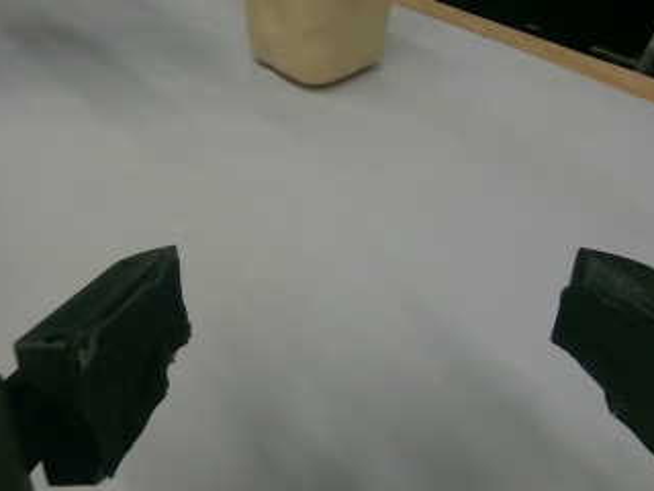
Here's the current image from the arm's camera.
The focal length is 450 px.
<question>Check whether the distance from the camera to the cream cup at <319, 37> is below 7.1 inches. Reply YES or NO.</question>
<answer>NO</answer>
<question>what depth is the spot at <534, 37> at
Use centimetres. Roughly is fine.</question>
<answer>The depth is 45 centimetres.</answer>
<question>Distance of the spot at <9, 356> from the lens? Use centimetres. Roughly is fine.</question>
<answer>Around 17 centimetres.</answer>
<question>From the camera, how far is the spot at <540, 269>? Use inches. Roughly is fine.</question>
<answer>Close to 8 inches.</answer>
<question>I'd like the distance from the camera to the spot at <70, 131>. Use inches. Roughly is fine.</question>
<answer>10 inches from the camera.</answer>
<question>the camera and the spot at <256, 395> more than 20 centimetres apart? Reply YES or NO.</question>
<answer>NO</answer>
